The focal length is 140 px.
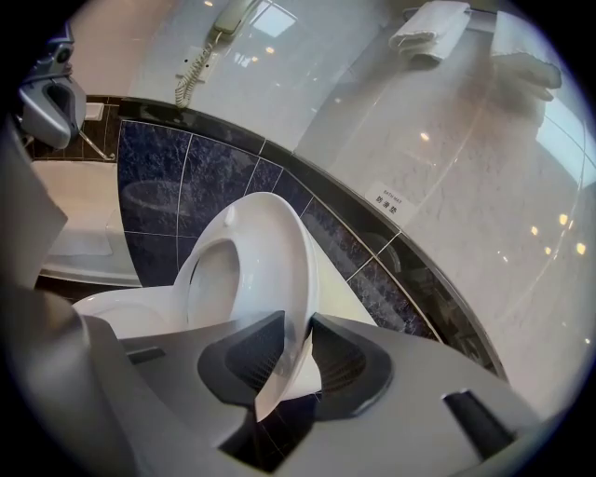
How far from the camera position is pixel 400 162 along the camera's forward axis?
0.215 meters

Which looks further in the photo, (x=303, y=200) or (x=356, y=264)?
(x=303, y=200)

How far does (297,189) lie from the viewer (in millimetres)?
444

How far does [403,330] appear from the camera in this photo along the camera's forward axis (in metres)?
0.194

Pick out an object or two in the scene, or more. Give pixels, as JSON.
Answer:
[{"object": "toilet seat", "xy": [272, 245]}]

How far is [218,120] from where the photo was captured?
0.300 metres

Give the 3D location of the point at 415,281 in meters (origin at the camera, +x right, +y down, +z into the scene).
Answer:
(0.196, 0.065, 0.191)

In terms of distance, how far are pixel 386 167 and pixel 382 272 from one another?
209mm

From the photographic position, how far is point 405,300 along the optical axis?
20.1cm

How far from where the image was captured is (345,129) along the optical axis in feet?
1.018

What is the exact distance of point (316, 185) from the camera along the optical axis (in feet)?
1.242

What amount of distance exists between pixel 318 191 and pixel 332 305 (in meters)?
0.287

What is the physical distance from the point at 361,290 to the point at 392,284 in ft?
0.209

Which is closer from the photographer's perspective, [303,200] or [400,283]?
[400,283]

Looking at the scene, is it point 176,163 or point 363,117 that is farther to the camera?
point 176,163

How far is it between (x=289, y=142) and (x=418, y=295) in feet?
1.880

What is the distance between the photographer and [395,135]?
0.216 meters

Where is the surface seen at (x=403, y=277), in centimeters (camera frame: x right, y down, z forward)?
(18.3, 5.9, 20.7)
